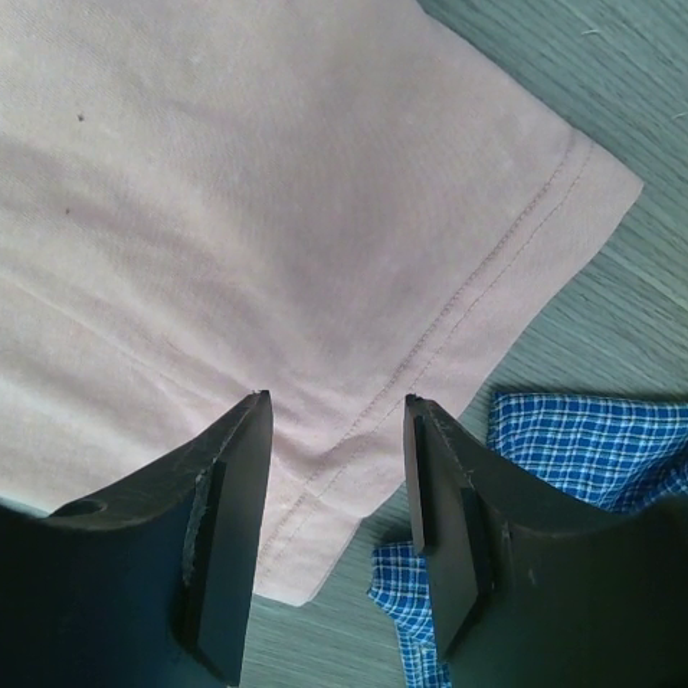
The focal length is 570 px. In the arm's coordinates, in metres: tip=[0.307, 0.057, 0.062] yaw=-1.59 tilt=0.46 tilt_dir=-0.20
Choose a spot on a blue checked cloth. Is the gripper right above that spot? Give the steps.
Blue checked cloth: pixel (618, 454)
Spot straight below the gripper: (329, 337)
Gap right in the image ≈ 0.109 m
Gap up in the image ≈ -0.047 m
Image right, in the arm's axes = (cos(yaw), sin(yaw)) = (cos(-1.59), sin(-1.59)) = (-0.019, -1.000)
Image up, in the arm's axes = (-sin(yaw), cos(yaw)) = (1.000, -0.019)
Move = gap right × image right + gap up × image up = 0.109 × (-0.019, -1.000) + (-0.047) × (1.000, -0.019) = (-0.049, -0.108) m
Goal = tip + move = (0.307, 0.057) + (-0.049, -0.108) = (0.258, -0.051) m
Length of the move = √((-0.049)² + (-0.108)²) = 0.119 m
Lined up (within 0.02 m)? 0.119 ≥ 0.02, so no
